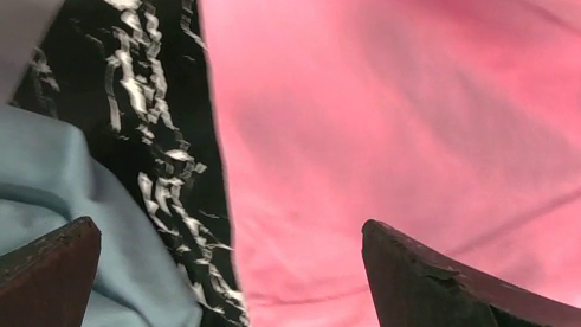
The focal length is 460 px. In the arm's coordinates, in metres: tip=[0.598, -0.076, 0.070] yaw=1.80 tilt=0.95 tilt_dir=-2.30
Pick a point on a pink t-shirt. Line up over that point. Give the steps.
Pink t-shirt: pixel (408, 34)
Spot straight below the gripper: (305, 206)
Offset right in the image ≈ 0.038 m
Offset up in the image ≈ 0.064 m
Image right, in the arm's axes = (cos(yaw), sin(yaw)) = (cos(1.80), sin(1.80)) = (-0.227, 0.974)
Image up, in the arm's axes = (-sin(yaw), cos(yaw)) = (-0.974, -0.227)
Move = offset right · image right + offset up · image up = 0.038 · (-0.227, 0.974) + 0.064 · (-0.974, -0.227) = (-0.071, 0.022) m
New position = tip + move = (0.598, -0.076) + (-0.071, 0.022) = (0.527, -0.054) m
Distance to move = √((-0.071)² + 0.022²) = 0.074 m
Lined up already (within 0.02 m)? 0.074 ≥ 0.02, so no
